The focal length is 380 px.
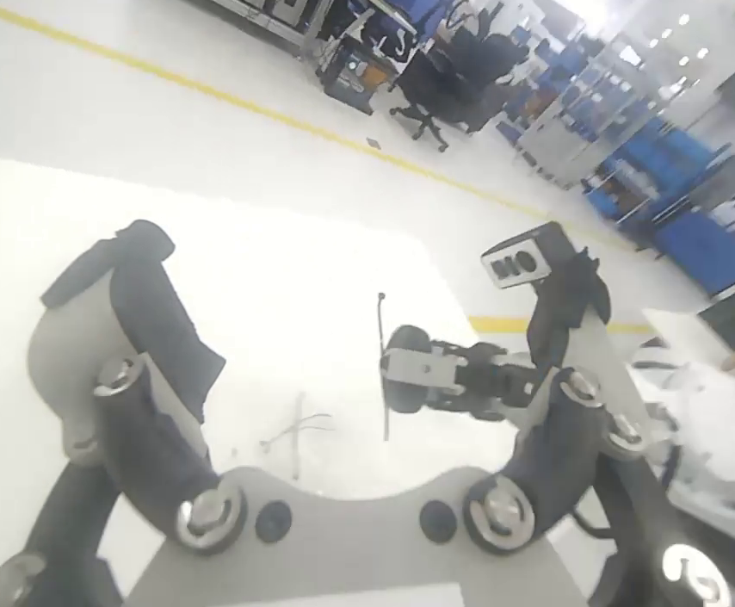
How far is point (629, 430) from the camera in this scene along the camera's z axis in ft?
0.270

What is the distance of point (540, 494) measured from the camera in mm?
72

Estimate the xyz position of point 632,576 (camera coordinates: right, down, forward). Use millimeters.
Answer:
(46, 46, 75)

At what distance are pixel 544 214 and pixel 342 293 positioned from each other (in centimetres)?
419.0

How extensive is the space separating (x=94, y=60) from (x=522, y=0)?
428.4cm

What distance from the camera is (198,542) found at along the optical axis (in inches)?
2.32

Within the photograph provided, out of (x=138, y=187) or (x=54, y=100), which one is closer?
(x=138, y=187)

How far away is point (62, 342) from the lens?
77mm

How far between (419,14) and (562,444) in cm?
449.2

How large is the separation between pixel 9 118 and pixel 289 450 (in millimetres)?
1691

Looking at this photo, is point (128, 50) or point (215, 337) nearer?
point (215, 337)

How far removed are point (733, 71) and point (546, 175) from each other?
2.819 meters

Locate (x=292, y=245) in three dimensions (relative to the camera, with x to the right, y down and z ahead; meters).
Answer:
(-0.126, -0.102, 0.630)

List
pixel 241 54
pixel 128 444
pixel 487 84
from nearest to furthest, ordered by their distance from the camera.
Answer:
pixel 128 444, pixel 241 54, pixel 487 84

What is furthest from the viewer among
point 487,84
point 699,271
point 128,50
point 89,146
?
point 699,271

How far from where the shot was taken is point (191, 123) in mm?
1804

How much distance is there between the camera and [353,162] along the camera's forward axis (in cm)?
248.2

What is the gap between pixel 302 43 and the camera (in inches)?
112.93

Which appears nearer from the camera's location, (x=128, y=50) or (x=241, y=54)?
(x=128, y=50)

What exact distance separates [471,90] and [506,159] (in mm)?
1413

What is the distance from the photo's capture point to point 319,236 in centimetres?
68.7

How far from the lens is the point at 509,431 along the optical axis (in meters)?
0.662

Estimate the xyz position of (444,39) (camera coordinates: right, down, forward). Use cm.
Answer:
(78.8, -271.5, 356.0)
